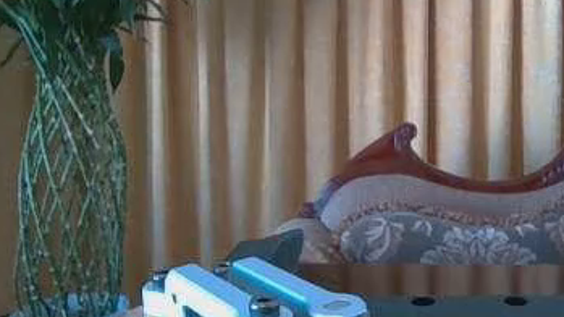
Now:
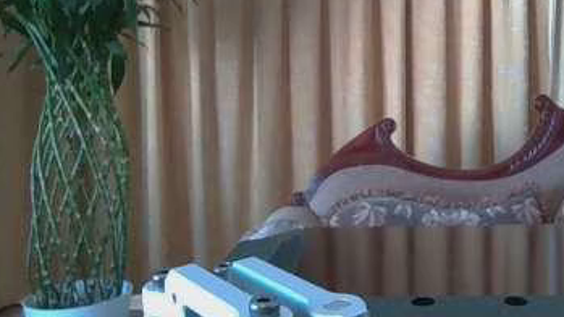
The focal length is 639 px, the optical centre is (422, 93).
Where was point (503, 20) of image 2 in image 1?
[535, 16]
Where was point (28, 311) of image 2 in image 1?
out of view
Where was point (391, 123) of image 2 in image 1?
[412, 129]
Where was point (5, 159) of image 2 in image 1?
[5, 160]
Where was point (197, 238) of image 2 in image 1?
[204, 249]
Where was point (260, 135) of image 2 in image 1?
[272, 138]
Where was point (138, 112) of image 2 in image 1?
[143, 112]
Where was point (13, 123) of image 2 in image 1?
[13, 123]
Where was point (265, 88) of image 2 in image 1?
[278, 88]
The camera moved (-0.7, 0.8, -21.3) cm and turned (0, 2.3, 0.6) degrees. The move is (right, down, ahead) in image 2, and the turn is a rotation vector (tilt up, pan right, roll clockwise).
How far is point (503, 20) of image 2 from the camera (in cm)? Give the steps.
Same point in image 1: (535, 16)
Lens distortion: small
Corrected for the turn = (535, 16) rotated by (0, -2.3, -0.6) degrees = (508, 15)
Parallax in x = 508 − 503 = 5 px, too small to triangulate
Depth ≈ 277.0 cm
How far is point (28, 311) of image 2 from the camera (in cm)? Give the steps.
Same point in image 1: out of view, so can't triangulate
Depth ≈ 197.0 cm
